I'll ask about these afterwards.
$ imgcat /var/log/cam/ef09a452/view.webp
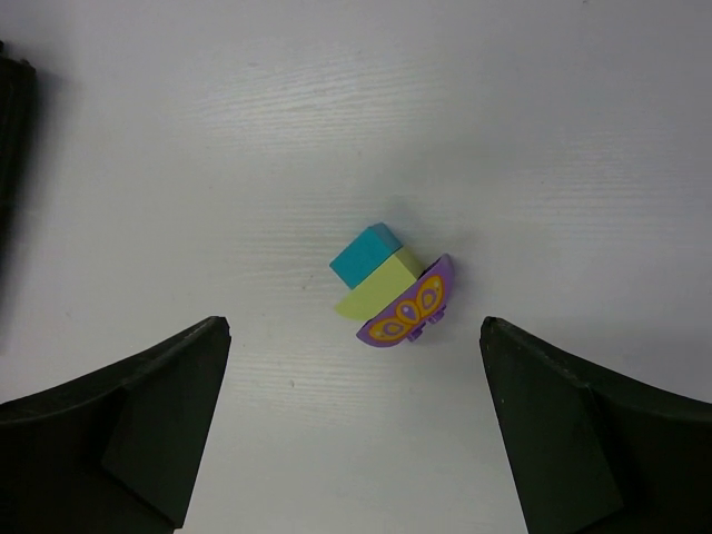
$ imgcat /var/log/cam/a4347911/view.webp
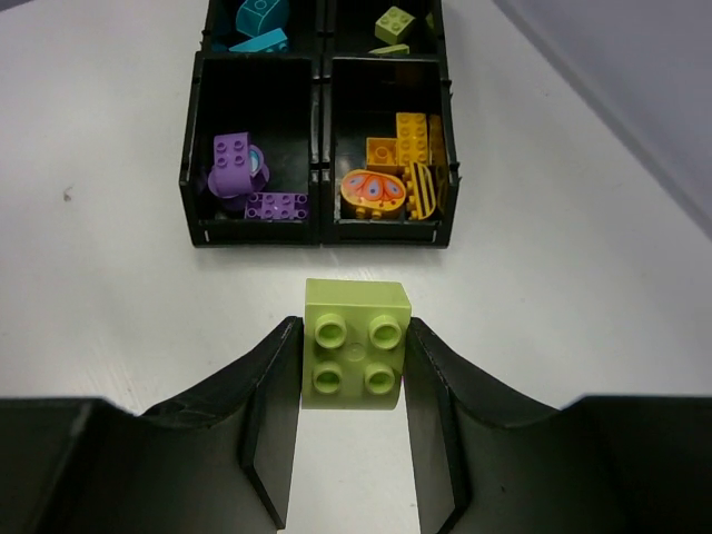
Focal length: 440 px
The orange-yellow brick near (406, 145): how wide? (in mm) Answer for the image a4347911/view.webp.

About 32 mm across.

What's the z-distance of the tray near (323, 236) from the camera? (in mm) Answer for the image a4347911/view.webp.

I'd say 402 mm.

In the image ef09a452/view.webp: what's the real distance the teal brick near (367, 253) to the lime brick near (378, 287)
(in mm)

Estimated: 19 mm.

